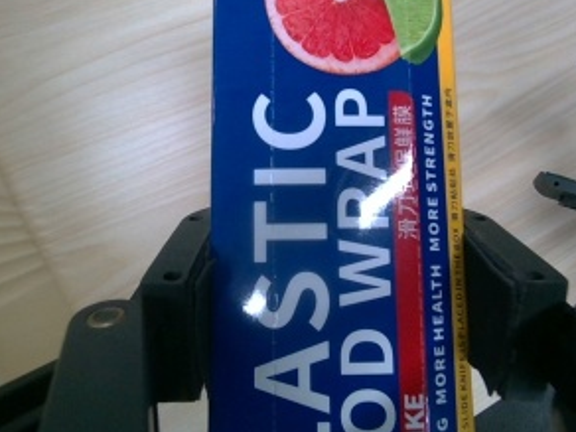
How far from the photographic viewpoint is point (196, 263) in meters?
0.078

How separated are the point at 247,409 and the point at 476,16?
36.8 cm

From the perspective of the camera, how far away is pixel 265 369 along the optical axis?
0.270 feet

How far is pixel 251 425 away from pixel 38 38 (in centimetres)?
28.7

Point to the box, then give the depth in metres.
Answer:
[330, 219], 0.086 metres

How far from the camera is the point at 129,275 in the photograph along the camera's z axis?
0.954 feet

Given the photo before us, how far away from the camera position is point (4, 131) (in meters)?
0.269

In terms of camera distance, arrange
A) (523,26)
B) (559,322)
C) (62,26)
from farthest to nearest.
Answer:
1. (523,26)
2. (62,26)
3. (559,322)

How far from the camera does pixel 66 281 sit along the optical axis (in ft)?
0.924

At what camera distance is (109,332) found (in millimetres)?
63

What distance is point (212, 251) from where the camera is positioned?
8.5 centimetres

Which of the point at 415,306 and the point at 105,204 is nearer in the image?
the point at 415,306

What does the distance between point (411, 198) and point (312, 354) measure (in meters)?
0.037

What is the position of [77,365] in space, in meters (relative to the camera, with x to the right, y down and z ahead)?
(-0.028, 0.020, 0.056)

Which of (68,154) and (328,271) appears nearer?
(328,271)

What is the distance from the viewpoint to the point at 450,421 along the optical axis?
0.082 meters

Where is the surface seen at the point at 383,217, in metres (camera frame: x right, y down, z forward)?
(0.019, 0.000, 0.087)

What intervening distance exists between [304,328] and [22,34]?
28.6 centimetres
